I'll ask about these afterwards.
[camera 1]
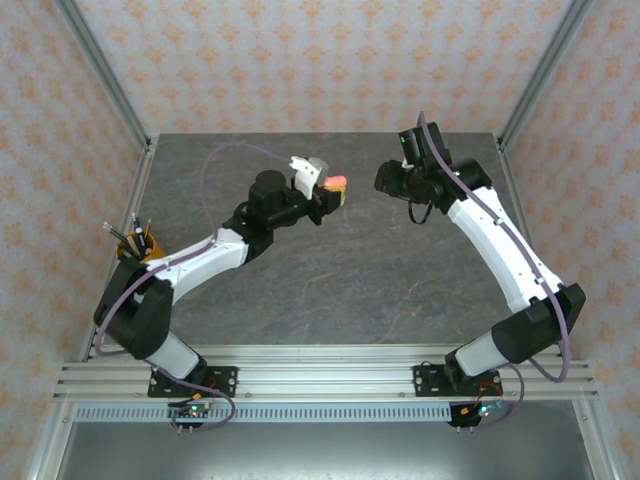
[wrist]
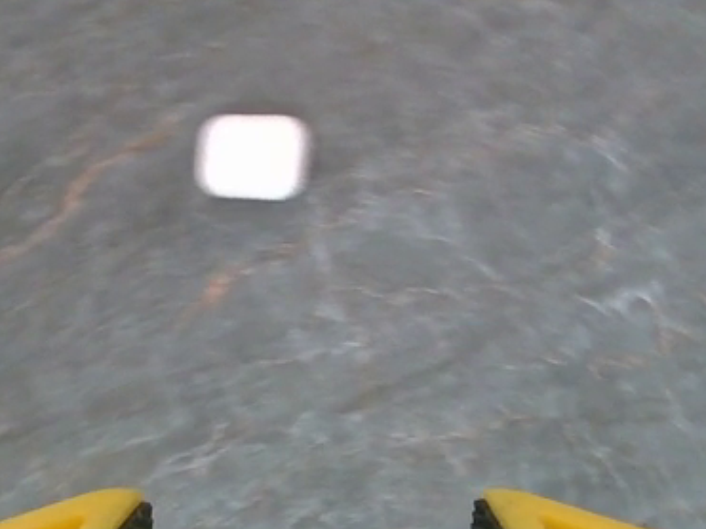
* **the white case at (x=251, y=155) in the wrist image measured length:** 0.062 m
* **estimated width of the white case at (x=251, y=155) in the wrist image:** 0.044 m
